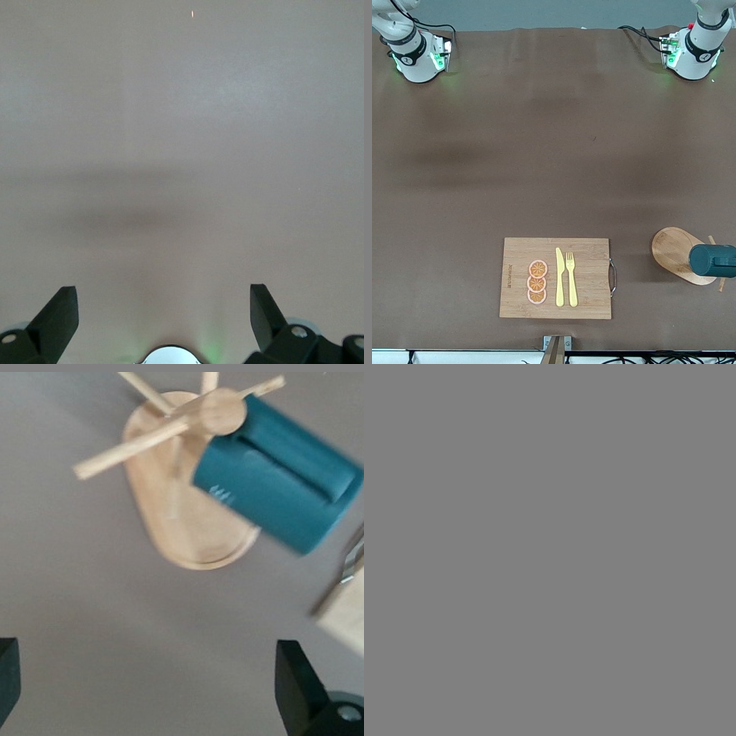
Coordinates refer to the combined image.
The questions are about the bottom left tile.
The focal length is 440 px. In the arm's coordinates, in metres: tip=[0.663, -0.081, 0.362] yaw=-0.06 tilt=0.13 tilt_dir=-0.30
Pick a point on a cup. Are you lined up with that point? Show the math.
Cup: at (279, 486)
Where the gripper would land: (128, 517)
Gap right in the picture: about 0.090 m
Gap up in the picture: about 0.056 m
Picture right, in the arm's axes = (cos(yaw), sin(yaw)) = (cos(-0.06), sin(-0.06)) = (0.998, -0.060)
Picture up, in the arm's axes = (-sin(yaw), cos(yaw)) = (0.060, 0.998)
Move = gap right * picture right + gap up * picture up = 0.090 * (0.998, -0.060) + 0.056 * (0.060, 0.998) = (0.093, 0.050) m
New position = tip + move = (0.663, -0.081) + (0.093, 0.050) = (0.756, -0.031) m
Length of the move = sqrt(0.093^2 + 0.050^2) = 0.106 m
Lined up (within 0.02 m)? 0.106 >= 0.02, so no
